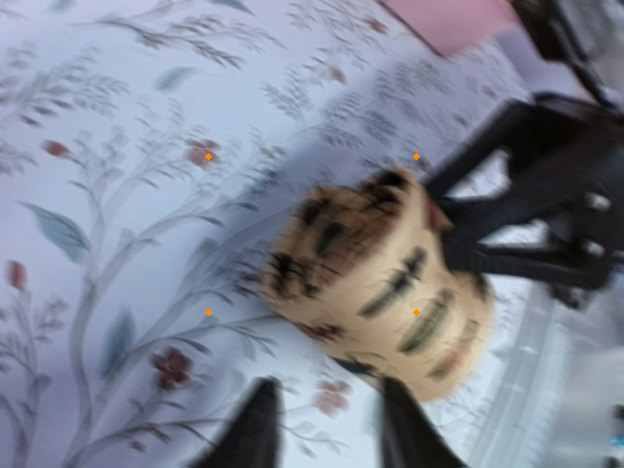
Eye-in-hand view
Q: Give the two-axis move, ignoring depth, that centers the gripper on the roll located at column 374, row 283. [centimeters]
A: right by 1.2 cm / up by 2.8 cm
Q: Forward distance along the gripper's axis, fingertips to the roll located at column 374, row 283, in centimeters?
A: 1.7 cm
